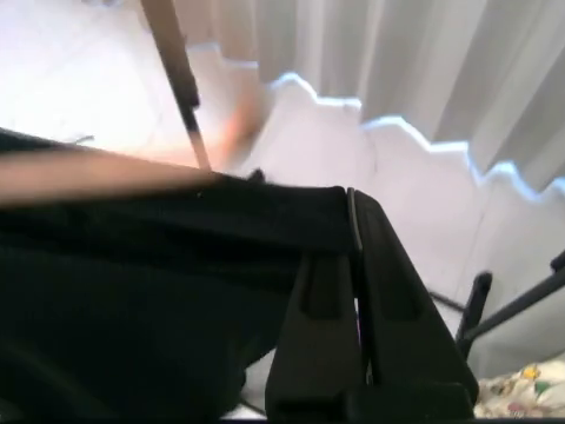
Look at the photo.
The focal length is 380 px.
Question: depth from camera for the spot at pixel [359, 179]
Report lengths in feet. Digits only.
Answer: 3.8

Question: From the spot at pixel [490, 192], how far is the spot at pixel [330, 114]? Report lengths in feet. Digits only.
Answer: 1.9

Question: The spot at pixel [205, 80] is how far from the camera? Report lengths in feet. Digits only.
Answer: 4.5

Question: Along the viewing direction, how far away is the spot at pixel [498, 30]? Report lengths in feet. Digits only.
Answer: 2.7

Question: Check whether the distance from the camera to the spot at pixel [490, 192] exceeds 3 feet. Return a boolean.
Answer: true

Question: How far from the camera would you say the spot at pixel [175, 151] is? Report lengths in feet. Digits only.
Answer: 4.1

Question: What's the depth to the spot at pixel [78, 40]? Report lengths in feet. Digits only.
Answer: 4.9

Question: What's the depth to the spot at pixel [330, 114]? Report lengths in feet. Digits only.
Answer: 4.2

